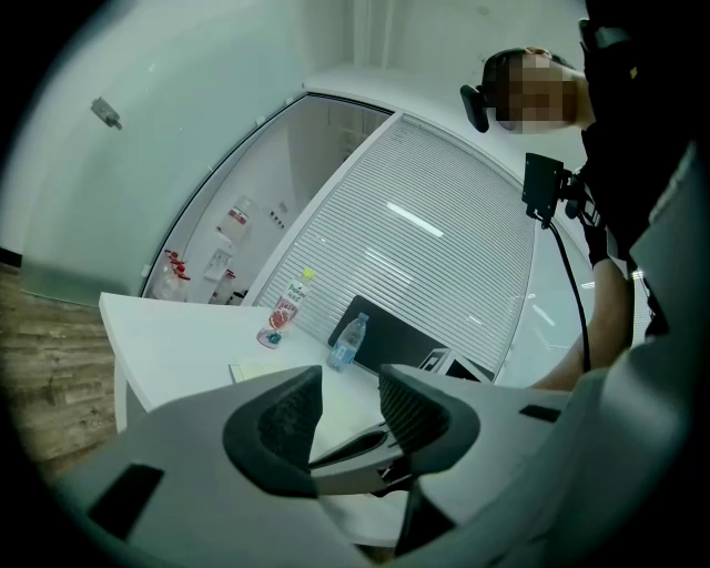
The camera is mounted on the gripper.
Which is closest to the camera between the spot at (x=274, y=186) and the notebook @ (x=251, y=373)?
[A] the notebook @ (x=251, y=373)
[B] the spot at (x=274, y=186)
A
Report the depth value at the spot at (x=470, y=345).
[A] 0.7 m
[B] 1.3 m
A
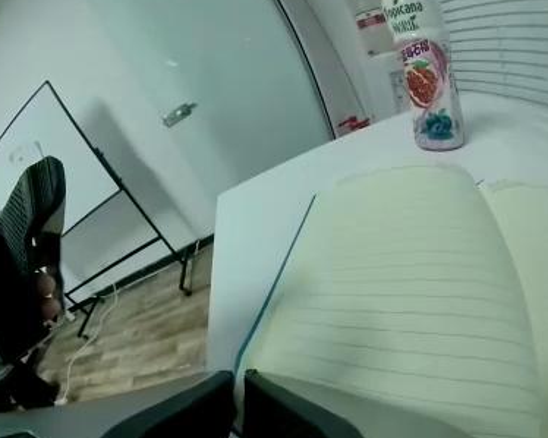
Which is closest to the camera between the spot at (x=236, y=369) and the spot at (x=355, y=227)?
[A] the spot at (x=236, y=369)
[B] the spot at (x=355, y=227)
A
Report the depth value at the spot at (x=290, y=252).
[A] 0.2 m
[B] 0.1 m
A
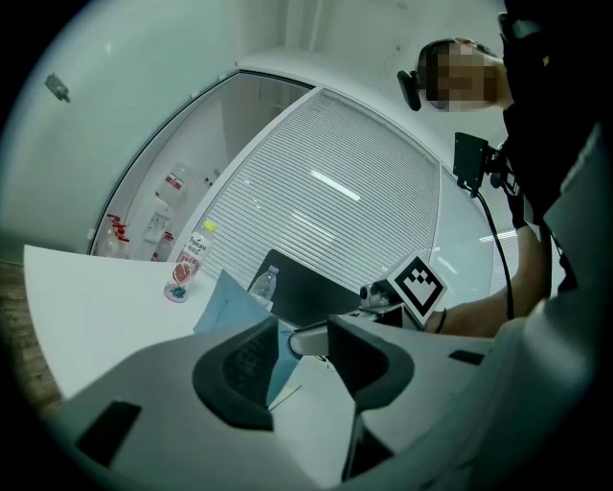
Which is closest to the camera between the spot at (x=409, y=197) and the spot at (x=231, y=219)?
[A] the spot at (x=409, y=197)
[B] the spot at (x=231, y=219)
B
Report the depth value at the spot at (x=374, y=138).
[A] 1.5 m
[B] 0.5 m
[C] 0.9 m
C
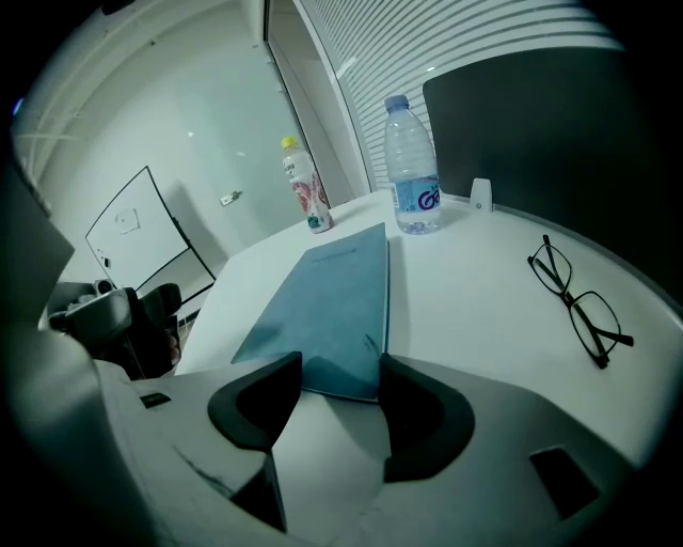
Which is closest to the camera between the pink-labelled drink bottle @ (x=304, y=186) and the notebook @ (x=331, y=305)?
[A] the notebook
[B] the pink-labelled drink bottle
A
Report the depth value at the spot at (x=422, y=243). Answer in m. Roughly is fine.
0.2 m
